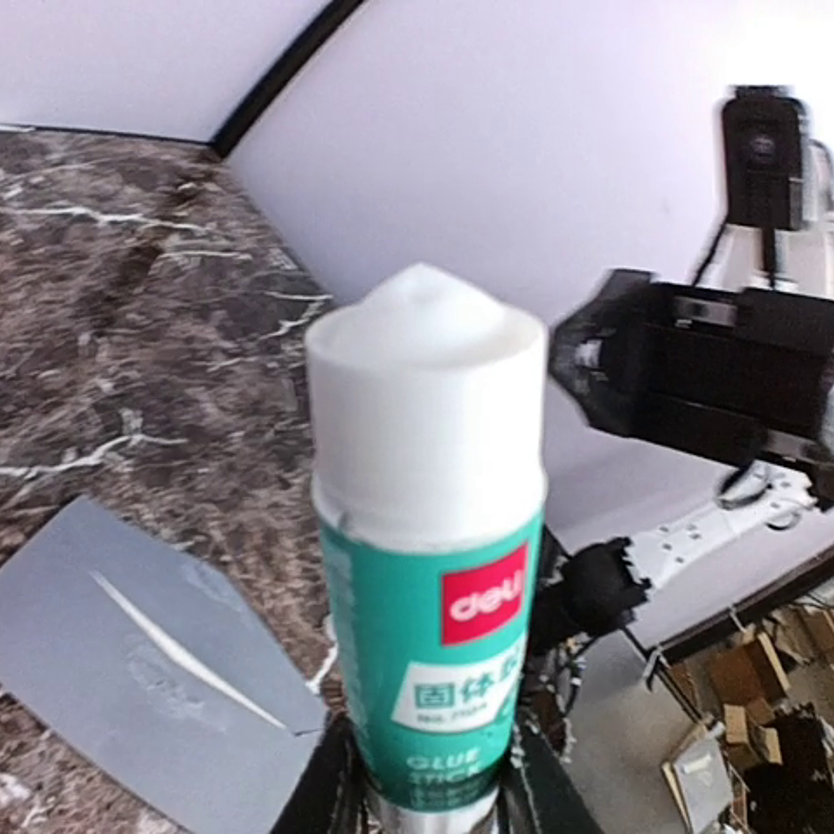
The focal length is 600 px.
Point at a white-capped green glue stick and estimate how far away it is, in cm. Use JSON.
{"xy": [424, 372], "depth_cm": 4.7}
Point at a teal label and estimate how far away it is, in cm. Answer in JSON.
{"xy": [431, 626], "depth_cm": 5.5}
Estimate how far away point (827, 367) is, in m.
0.18
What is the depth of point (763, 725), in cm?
287.0
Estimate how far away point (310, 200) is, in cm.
80.7
